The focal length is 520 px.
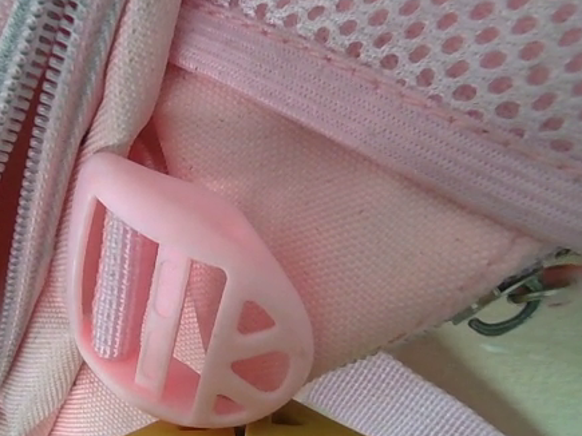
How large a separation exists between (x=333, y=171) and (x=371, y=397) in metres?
0.07

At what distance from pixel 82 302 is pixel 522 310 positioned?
0.10 m

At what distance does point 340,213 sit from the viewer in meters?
0.09

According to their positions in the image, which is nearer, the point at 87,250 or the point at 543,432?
the point at 87,250

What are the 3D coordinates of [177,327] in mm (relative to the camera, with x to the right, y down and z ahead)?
(-16, 16, 74)

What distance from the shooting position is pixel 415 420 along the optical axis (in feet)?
0.43

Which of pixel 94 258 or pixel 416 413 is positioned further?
pixel 416 413

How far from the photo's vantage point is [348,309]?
0.283 feet

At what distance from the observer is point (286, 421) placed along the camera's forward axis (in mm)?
81

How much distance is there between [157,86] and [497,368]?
0.10 meters

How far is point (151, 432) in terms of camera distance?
74 millimetres

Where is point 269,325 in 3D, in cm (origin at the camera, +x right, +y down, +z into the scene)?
(-0.3, 1.5, 7.3)

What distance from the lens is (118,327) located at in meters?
0.08

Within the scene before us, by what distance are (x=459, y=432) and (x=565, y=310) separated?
38 mm

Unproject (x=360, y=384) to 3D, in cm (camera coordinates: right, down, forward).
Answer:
(1.8, 4.3, 13.7)

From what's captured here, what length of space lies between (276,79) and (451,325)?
7.8 cm

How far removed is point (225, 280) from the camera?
0.07 metres

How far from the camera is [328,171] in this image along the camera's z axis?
0.297ft

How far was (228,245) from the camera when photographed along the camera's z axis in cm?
7.0

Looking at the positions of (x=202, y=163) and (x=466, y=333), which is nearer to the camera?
(x=202, y=163)

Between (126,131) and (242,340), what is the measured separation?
4.2cm
